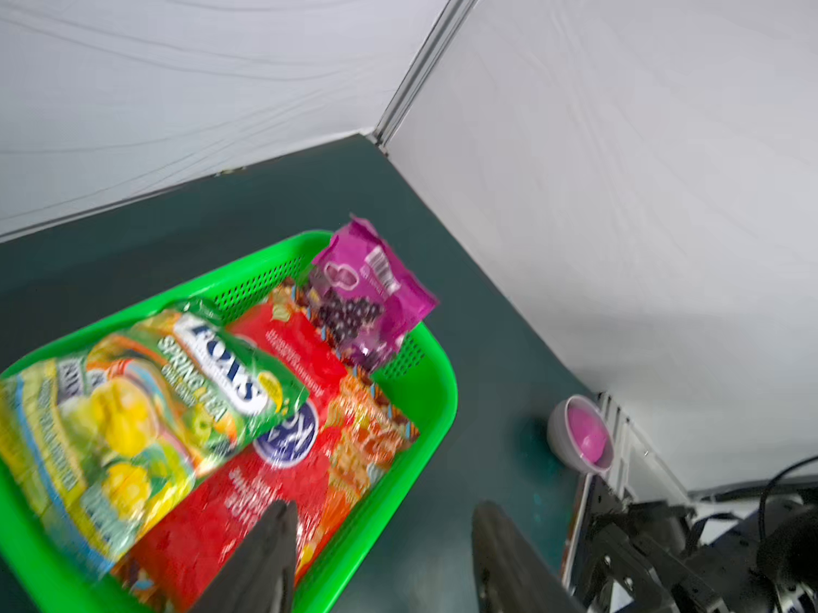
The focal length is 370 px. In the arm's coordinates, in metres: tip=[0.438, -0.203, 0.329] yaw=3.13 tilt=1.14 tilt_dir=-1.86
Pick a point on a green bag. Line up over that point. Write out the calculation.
Green bag: pixel (141, 417)
Where the gripper would land: (202, 564)
Error right in the image ~ -0.073 m
Error up in the image ~ 0.070 m
Image right, in the arm's axes = (cos(yaw), sin(yaw)) = (cos(3.13), sin(3.13)) = (-1.000, 0.012)
Image up, in the arm's axes = (-sin(yaw), cos(yaw)) = (-0.012, -1.000)
Move = error right * image right + error up * image up = -0.073 * (-1.000, 0.012) + 0.070 * (-0.012, -1.000) = (0.072, -0.071) m
New position = tip + move = (0.438, -0.203) + (0.072, -0.071) = (0.510, -0.274) m
Distance to move = sqrt(0.072**2 + (-0.071)**2) = 0.101 m
Lined up already (within 0.02 m)? 0.101 >= 0.02, so no
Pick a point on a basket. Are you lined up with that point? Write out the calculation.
Basket: pixel (442, 389)
Where the gripper would land: (202, 564)
Error right in the image ~ 0.210 m
Error up in the image ~ 0.165 m
Image right, in the arm's axes = (cos(yaw), sin(yaw)) = (cos(3.13), sin(3.13)) = (-1.000, 0.012)
Image up, in the arm's axes = (-sin(yaw), cos(yaw)) = (-0.012, -1.000)
Move = error right * image right + error up * image up = 0.210 * (-1.000, 0.012) + 0.165 * (-0.012, -1.000) = (-0.212, -0.162) m
New position = tip + move = (0.438, -0.203) + (-0.212, -0.162) = (0.226, -0.365) m
Distance to move = sqrt((-0.212)**2 + (-0.162)**2) = 0.267 m
Lined up (within 0.02 m)? 0.267 >= 0.02, so no
